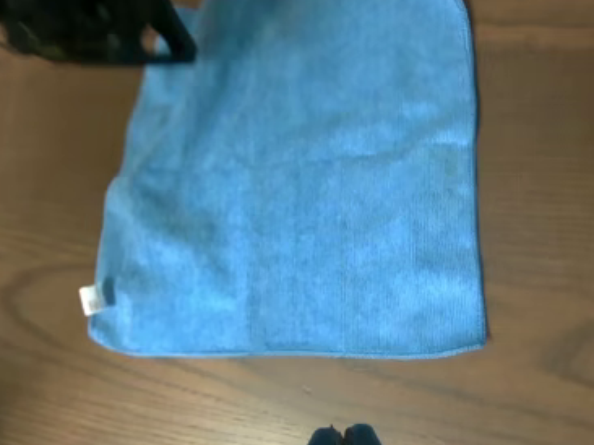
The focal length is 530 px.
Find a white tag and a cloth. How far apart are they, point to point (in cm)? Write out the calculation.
White tag: pixel (93, 306), depth ≈ 41.7 cm
Cloth: pixel (288, 244), depth ≈ 38.8 cm
Difference in the image plane ≈ 16.4 cm
Depth difference = 41.7 − 38.8 = 2.9 cm
Straight-line distance = √(difference in the image plane² + depth difference²) = √(16.4² + 2.9²) = 16.7 cm
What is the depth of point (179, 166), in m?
0.423
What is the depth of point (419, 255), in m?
0.362
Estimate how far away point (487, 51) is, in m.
0.378
